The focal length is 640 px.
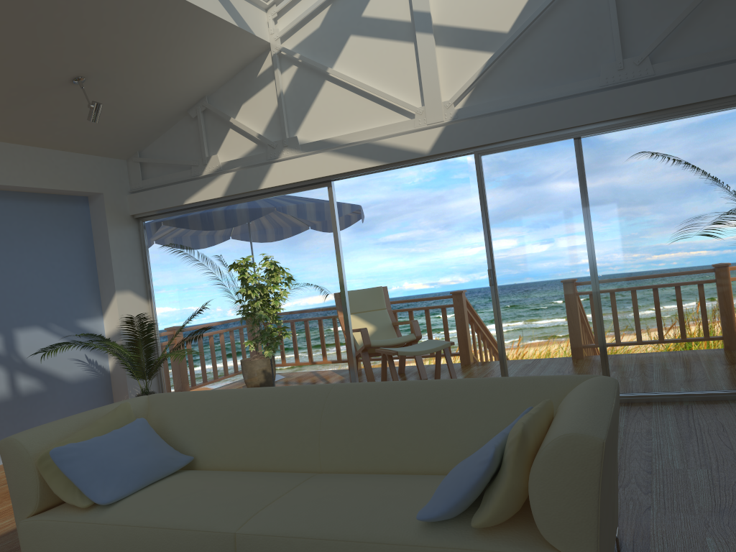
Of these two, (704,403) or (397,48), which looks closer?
(704,403)

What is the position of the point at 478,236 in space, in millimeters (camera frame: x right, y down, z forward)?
(1995, -708, 11526)

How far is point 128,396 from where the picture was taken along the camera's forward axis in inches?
237

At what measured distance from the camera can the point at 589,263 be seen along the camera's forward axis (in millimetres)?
4616

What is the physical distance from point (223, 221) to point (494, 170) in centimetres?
260

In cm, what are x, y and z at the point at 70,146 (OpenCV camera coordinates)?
(-263, -115, 563)

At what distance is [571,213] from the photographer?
183 inches

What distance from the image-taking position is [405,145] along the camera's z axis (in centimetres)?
507

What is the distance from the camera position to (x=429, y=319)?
23.9 ft

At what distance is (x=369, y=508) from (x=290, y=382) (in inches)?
146

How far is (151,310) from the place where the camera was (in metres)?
6.37

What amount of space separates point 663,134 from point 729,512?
2694 mm

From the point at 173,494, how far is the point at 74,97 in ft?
12.1

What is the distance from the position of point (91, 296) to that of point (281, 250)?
1891 millimetres

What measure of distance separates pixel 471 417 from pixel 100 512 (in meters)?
1.50

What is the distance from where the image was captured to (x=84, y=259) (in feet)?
19.6

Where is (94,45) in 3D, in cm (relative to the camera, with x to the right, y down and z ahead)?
(-196, -165, 458)

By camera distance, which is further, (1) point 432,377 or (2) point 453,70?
(1) point 432,377

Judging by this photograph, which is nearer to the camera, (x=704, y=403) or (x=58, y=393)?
(x=704, y=403)

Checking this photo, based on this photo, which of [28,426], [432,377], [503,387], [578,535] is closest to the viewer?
[578,535]

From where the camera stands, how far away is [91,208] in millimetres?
6082

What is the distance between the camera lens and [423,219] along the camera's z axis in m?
11.7

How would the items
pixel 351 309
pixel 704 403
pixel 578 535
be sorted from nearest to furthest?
pixel 578 535, pixel 704 403, pixel 351 309
